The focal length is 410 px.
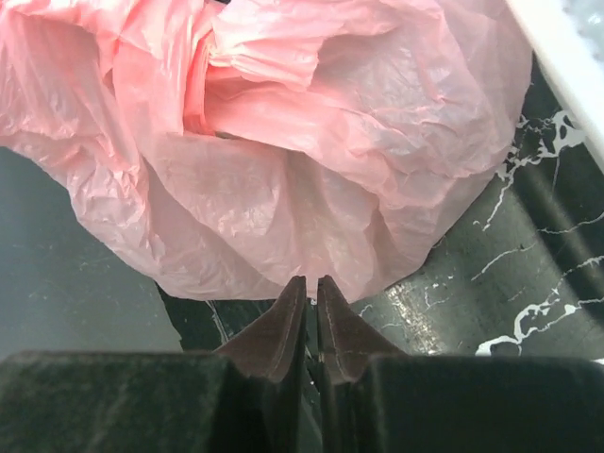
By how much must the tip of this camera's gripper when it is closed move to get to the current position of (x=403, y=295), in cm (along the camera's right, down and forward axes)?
(8.0, 3.6, 18.2)

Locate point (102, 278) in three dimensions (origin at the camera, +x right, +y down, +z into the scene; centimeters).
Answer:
(-23.1, 6.1, 47.9)

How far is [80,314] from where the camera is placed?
49.3 cm

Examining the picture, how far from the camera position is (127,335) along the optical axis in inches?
18.01

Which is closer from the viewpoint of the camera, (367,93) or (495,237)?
(367,93)

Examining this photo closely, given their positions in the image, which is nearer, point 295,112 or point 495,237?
point 295,112

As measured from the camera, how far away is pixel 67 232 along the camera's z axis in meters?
0.510

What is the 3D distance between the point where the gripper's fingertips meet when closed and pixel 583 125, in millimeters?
127

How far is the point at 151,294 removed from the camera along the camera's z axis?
446mm

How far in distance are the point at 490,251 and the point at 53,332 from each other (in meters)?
0.510

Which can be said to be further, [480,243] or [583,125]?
[480,243]

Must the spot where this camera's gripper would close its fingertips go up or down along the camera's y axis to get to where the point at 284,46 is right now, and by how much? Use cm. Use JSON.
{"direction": "up", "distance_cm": 7.8}

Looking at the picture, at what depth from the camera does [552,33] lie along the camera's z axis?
0.164 meters

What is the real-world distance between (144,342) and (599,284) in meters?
0.423

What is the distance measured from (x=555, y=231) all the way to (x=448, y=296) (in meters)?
0.090

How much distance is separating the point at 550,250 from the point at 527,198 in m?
0.041

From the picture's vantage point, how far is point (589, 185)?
279mm

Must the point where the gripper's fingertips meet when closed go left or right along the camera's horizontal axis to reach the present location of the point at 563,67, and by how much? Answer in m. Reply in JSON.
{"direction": "right", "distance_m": 0.103}

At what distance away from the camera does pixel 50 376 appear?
0.033m

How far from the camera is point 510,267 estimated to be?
298mm

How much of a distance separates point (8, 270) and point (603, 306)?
2.193ft

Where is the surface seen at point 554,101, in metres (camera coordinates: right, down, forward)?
(0.184, -0.091, 0.291)

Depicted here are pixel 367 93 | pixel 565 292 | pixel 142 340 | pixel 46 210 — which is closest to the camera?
pixel 367 93

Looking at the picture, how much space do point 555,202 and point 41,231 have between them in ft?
1.874

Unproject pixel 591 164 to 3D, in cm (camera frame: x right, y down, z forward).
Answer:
(20.4, -4.4, 27.9)

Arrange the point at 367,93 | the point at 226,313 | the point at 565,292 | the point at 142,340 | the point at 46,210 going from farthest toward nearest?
the point at 46,210
the point at 142,340
the point at 226,313
the point at 565,292
the point at 367,93

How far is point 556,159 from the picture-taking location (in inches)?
11.36
